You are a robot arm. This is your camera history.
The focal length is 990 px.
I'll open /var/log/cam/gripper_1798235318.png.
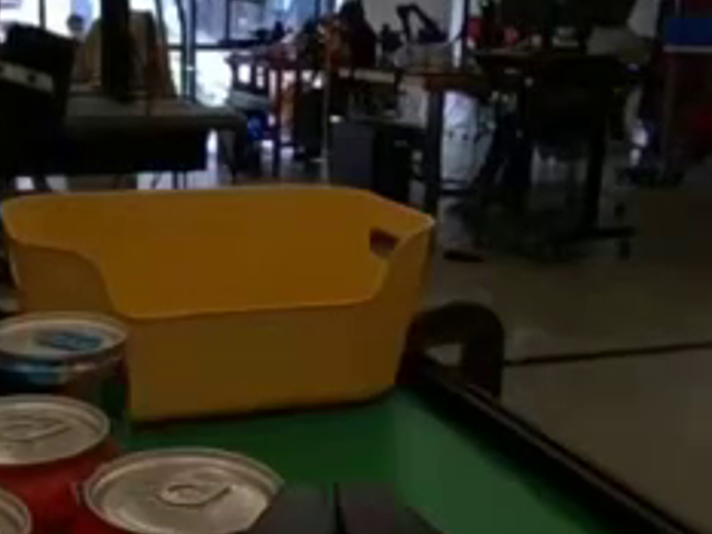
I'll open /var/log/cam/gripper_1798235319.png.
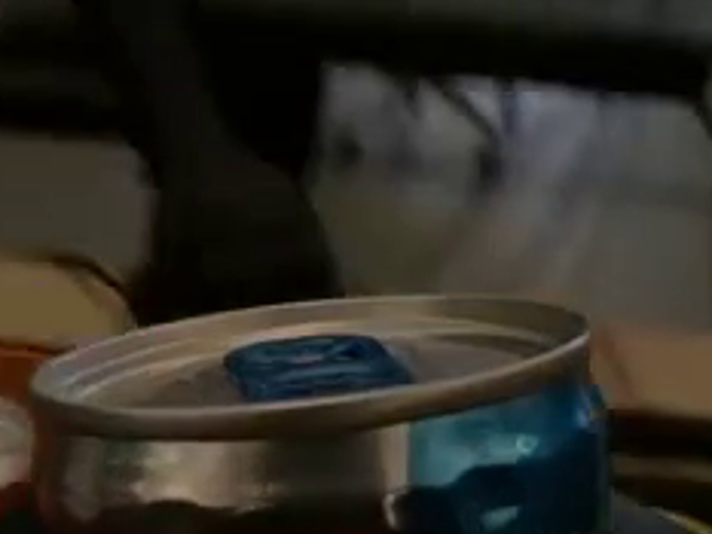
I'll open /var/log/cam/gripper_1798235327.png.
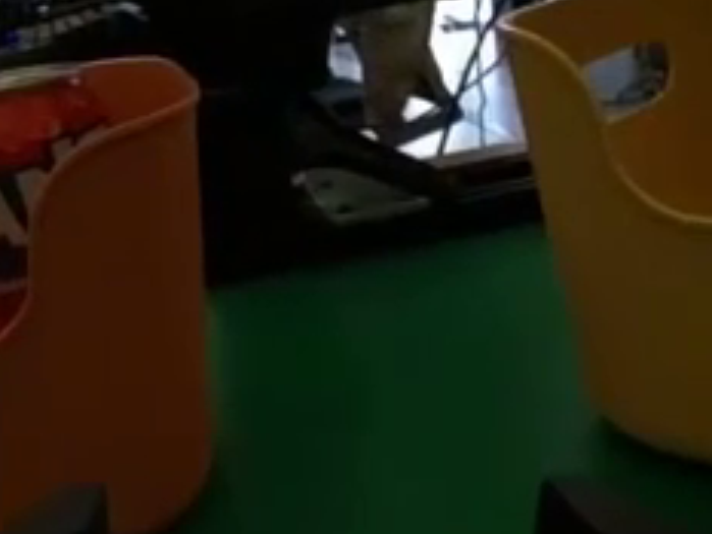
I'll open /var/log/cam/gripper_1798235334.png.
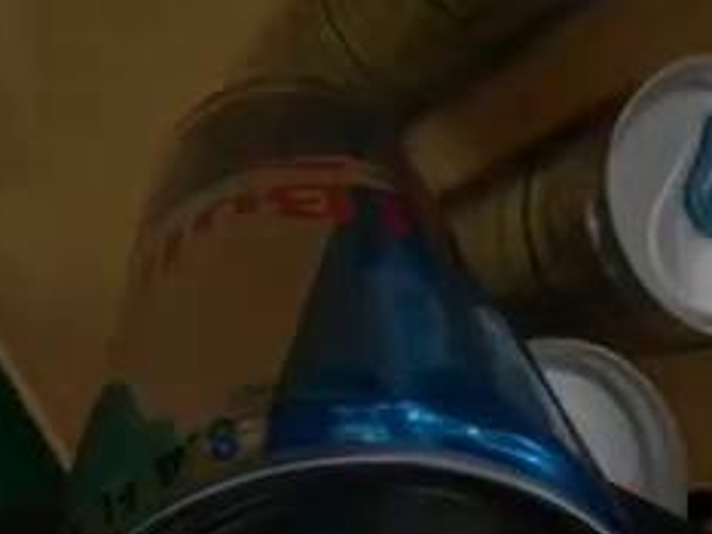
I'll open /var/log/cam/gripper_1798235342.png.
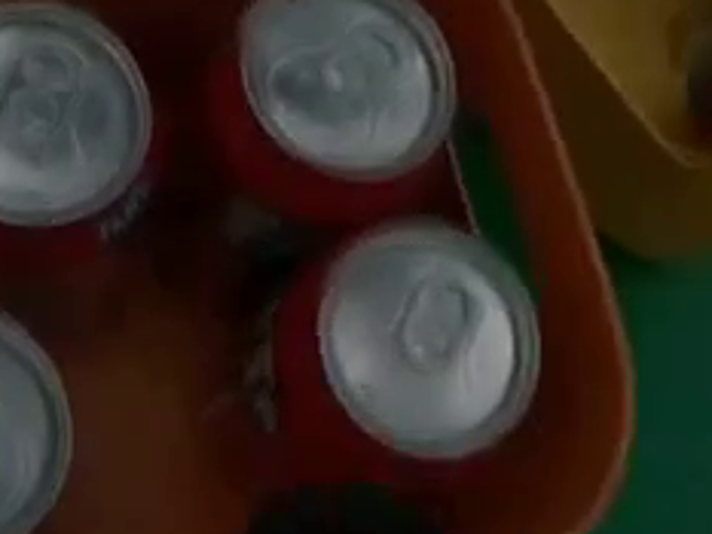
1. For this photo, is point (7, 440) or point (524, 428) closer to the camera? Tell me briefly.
Should be point (7, 440).
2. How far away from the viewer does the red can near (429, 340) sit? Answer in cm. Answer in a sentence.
I'd estimate 23.7cm.
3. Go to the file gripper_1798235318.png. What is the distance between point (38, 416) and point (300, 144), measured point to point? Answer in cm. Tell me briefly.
Close to 515.8cm.
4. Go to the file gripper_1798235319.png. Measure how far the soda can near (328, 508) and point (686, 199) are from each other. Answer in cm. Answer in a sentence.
I'd say 282.8cm.
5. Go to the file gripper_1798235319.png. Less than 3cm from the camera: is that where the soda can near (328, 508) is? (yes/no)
No
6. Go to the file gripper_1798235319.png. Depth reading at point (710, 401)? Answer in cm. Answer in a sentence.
Its depth is about 64.2cm.
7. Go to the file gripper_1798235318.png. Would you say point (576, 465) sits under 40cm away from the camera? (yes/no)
No
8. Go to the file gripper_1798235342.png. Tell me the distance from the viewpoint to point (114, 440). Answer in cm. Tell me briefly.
Maybe 32.4cm.
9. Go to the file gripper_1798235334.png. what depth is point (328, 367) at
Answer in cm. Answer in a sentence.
The depth is 8.1cm.
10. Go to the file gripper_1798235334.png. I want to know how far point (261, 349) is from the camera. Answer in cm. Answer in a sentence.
Its depth is about 8.5cm.
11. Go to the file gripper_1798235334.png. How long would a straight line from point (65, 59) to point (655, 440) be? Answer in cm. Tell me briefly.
Somewhere around 19.2cm.
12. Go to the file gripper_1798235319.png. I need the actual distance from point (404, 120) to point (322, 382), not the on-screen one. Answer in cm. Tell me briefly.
roughly 284.9cm
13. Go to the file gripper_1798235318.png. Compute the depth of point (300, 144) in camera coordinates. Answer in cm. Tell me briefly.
Close to 540.3cm.
